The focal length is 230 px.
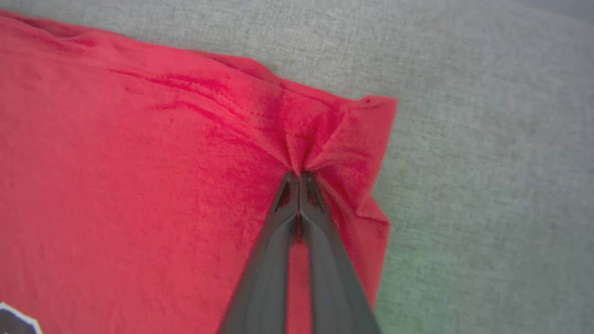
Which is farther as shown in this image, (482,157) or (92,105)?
(92,105)

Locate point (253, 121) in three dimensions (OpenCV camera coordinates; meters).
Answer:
(-0.021, -0.021, 0.111)

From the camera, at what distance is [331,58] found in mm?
105

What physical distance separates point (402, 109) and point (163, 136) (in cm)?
12.2

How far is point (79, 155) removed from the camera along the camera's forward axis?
121mm

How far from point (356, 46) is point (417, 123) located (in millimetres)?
44

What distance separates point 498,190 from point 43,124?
0.780ft

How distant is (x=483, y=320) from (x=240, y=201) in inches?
4.76

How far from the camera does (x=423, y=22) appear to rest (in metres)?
0.10

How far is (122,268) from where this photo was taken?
111 millimetres

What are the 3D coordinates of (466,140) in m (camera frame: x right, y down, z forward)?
(0.074, -0.010, 0.096)

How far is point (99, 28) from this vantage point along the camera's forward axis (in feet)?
0.38

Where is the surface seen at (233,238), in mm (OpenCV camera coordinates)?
(-30, 35, 108)

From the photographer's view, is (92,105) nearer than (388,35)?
No

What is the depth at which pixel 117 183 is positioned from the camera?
119 millimetres

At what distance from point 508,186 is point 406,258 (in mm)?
53

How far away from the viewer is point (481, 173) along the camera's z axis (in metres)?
0.09

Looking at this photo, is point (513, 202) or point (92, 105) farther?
point (92, 105)

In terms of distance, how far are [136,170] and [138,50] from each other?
2.52 inches

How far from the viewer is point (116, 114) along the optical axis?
0.403ft

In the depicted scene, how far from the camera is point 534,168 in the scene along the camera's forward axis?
0.09 metres
